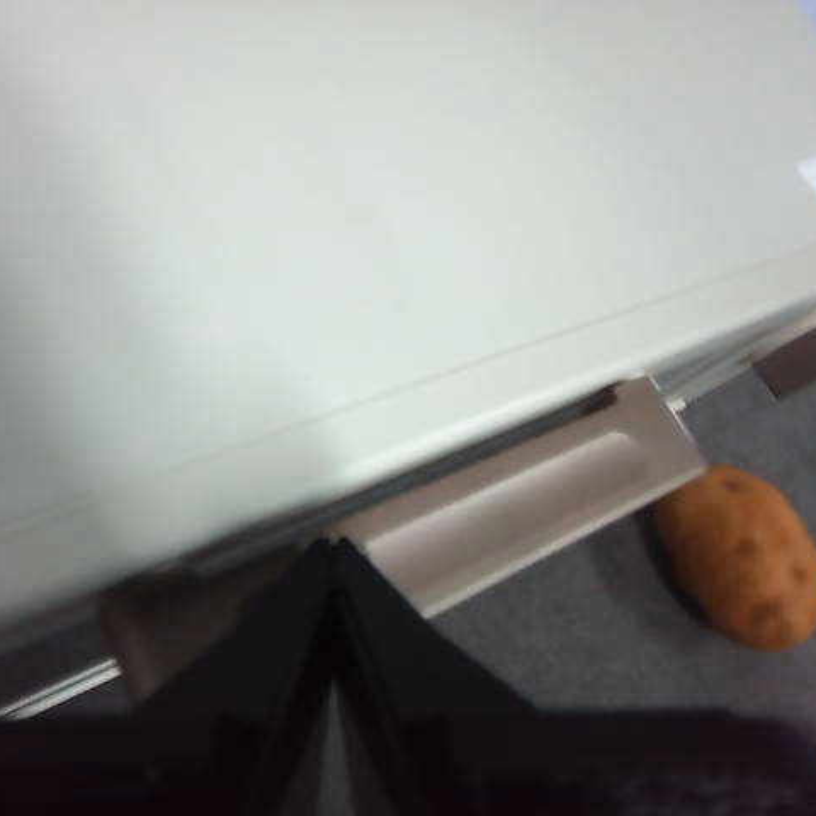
> I need to line up with the orange-brown potato near [747, 560]. How far sideways? Measure in inches.
7.6 to the right
> Robot, how far forward along the gripper's pointing direction is the orange-brown potato near [747, 560] from your fingertips? Measure in inches.
8.2
